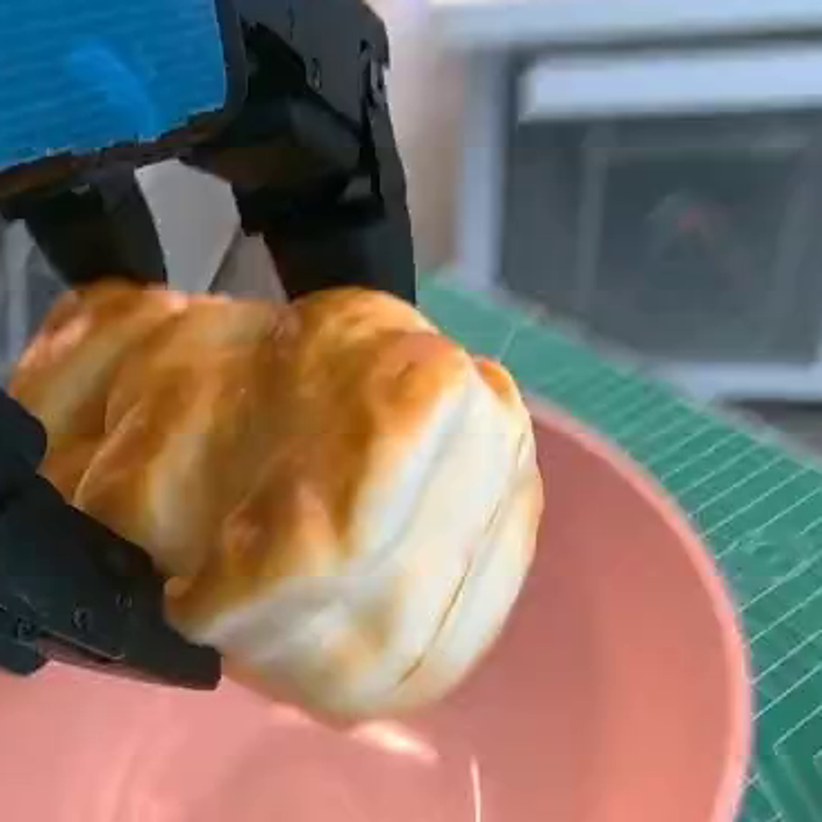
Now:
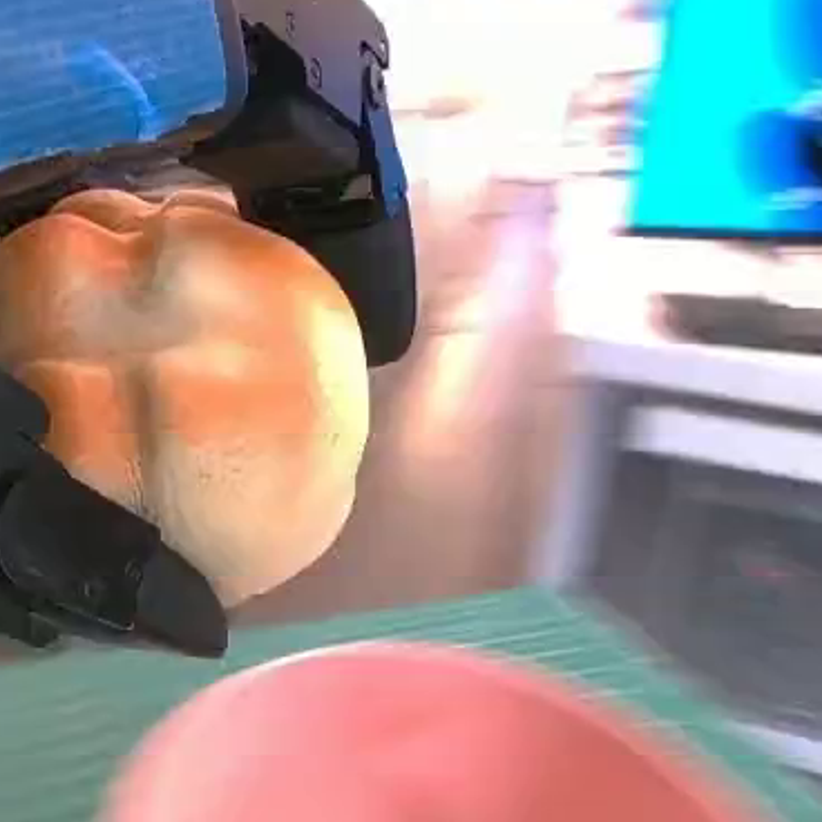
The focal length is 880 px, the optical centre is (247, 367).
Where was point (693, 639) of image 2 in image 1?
[621, 305]
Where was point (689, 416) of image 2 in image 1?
[580, 71]
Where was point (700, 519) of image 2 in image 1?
[610, 182]
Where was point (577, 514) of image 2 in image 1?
[487, 207]
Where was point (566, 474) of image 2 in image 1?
[468, 167]
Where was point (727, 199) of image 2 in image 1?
out of view
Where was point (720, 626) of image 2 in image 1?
[645, 286]
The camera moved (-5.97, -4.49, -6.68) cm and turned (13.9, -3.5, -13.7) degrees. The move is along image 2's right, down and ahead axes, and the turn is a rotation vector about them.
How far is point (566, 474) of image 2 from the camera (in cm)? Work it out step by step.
Same point in image 1: (468, 167)
Lens distortion: small
Without the rotation = (468, 167) rotated by (-13.9, 3.5, 13.7) degrees = (537, 444)
Parallax in y = 444 - 474 = -30 px
Pixels from centre = 444 - 367 = 77 px
Depth = (focal length * move down - pixels from centre * move ahead) / parallax = (880 * (-4.49) - 77 * (-6.68)) / (-30) = (-3951.2 - (-514.36)) / (-30) = -3436.84 / (-30) = 114.6 cm
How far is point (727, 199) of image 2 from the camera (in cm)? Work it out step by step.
Same point in image 1: out of view, so can't triangulate
Depth by eye ~ 96.0 cm
